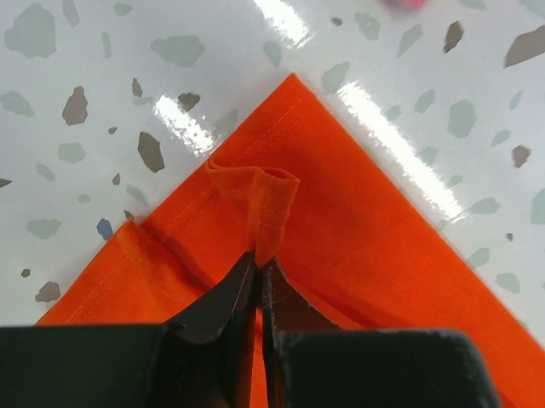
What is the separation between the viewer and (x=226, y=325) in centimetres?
7.3

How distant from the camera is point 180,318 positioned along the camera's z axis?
0.259 ft

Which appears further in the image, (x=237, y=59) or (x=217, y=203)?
(x=217, y=203)

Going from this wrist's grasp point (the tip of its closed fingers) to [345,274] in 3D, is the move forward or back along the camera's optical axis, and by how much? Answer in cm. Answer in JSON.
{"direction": "forward", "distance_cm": 3.7}

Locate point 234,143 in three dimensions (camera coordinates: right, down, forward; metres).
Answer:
(-0.022, -0.032, 0.166)

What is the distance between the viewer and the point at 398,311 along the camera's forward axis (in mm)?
191

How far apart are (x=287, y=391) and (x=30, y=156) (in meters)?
0.20

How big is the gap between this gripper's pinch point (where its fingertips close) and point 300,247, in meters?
0.04

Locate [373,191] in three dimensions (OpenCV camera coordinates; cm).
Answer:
(4.9, -0.8, 17.0)

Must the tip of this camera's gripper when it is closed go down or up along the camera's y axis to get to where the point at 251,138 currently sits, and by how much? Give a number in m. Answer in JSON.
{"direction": "up", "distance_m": 0.058}

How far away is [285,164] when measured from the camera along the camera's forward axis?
0.17 meters

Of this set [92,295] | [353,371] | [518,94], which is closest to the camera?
[353,371]

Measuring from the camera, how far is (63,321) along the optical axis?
197 mm

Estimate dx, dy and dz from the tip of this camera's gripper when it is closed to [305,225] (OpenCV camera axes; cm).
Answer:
(2.3, -1.4, 2.9)

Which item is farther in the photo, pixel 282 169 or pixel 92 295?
pixel 92 295

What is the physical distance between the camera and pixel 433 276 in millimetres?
185

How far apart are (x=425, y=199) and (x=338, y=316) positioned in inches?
3.24

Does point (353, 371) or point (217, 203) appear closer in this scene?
point (353, 371)

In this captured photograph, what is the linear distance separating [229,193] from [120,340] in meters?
0.14

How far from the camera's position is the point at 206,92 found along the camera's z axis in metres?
0.16

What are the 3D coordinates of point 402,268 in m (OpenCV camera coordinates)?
(0.069, 0.034, 0.183)

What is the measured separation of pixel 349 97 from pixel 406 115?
29mm

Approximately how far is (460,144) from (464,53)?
41mm

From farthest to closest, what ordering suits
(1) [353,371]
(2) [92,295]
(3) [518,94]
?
(2) [92,295] → (3) [518,94] → (1) [353,371]

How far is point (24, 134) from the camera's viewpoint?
0.17 meters

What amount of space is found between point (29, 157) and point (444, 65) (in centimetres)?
21.5

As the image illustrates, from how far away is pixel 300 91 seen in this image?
15.7cm
